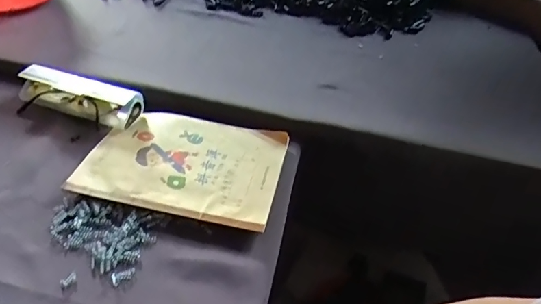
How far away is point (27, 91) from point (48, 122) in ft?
0.189

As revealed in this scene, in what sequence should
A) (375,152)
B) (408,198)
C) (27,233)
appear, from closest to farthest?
(27,233)
(375,152)
(408,198)

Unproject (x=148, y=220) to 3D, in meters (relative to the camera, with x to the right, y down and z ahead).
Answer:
(-0.119, 0.067, 0.420)

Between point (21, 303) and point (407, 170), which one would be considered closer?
point (21, 303)

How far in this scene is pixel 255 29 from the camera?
70.9 cm

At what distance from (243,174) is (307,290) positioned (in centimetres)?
44.0

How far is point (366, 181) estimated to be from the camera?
61.1 cm

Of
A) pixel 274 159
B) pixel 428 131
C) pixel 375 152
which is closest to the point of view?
pixel 274 159

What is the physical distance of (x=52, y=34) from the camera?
2.122 ft

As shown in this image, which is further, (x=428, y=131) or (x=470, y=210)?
(x=428, y=131)

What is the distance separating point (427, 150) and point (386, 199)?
13.0cm

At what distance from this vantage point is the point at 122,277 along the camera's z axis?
0.376m

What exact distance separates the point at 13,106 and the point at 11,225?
0.652 feet

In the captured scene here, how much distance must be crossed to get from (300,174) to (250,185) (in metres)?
0.203

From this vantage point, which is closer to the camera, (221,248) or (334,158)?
(221,248)

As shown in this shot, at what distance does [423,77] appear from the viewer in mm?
815

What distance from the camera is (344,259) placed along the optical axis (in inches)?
30.19

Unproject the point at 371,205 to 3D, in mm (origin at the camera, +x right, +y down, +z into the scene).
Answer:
(154, 81, 653)

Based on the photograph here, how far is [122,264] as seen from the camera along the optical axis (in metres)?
0.386

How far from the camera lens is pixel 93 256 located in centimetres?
39.0

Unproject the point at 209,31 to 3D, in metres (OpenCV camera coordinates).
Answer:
(-0.099, -0.196, 0.699)

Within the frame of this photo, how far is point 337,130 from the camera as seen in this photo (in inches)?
21.00

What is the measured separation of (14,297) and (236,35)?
0.498 m
